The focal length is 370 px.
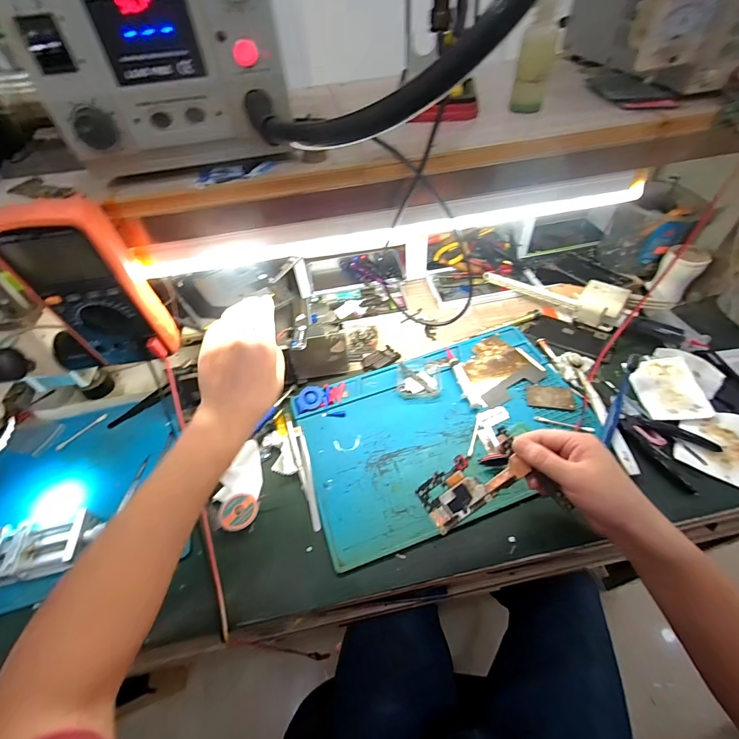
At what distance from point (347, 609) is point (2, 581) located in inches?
15.15

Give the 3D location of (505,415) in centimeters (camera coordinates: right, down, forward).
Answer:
(18.5, 6.2, 50.2)

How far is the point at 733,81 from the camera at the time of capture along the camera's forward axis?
37.9cm

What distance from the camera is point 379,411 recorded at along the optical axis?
1.708ft

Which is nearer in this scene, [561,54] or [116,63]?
[116,63]

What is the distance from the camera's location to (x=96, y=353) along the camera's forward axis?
41.4cm

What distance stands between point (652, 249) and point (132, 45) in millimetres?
726

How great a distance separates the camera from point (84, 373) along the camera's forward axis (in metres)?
0.490

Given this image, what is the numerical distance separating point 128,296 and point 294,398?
24.6cm

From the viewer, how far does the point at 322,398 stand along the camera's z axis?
53.2 centimetres

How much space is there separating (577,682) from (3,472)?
2.814 feet

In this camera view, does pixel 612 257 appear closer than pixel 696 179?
No

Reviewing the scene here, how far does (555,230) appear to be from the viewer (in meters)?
0.852

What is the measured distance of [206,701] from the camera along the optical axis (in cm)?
90.0

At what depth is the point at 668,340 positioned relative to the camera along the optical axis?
1.777 ft

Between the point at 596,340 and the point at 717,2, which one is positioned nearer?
the point at 717,2

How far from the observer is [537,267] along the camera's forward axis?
70.9cm

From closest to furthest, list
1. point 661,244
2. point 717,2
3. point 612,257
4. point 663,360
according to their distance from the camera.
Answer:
point 717,2 < point 663,360 < point 661,244 < point 612,257

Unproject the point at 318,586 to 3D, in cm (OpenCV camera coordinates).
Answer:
(-5.4, 23.0, 38.9)

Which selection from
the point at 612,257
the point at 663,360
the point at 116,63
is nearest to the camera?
the point at 116,63

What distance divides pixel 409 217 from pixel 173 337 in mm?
296

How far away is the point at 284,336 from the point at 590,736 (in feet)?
2.103

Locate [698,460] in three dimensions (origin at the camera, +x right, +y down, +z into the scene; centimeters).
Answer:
(39.2, 10.8, 43.8)
